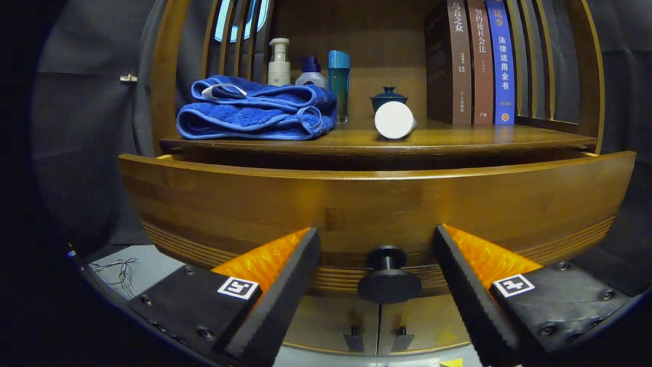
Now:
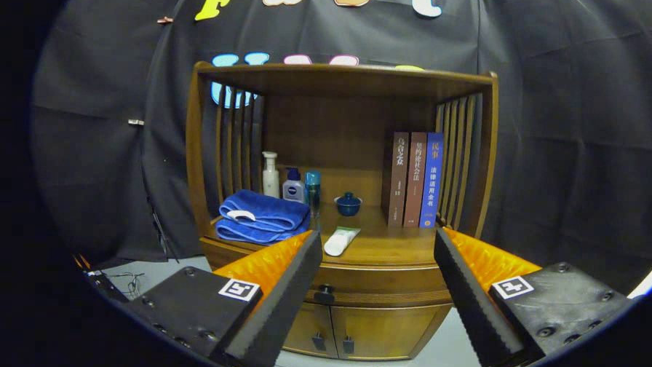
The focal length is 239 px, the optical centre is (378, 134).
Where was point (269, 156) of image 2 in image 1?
[278, 41]
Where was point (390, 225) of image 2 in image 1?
[455, 121]
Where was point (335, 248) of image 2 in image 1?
[391, 130]
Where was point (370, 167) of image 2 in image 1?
[410, 63]
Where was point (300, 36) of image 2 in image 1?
out of view
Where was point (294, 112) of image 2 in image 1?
[310, 8]
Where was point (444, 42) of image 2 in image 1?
out of view
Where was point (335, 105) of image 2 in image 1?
out of view
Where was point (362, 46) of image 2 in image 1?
out of view
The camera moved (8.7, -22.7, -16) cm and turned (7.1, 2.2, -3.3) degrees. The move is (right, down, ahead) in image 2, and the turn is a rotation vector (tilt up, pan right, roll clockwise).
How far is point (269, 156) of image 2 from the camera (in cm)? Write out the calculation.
Same point in image 1: (278, 41)
Lens distortion: too large to triangulate
Depth: about 56.7 cm
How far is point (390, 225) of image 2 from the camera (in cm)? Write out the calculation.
Same point in image 1: (455, 121)
Lens distortion: too large to triangulate
Depth: about 55.4 cm
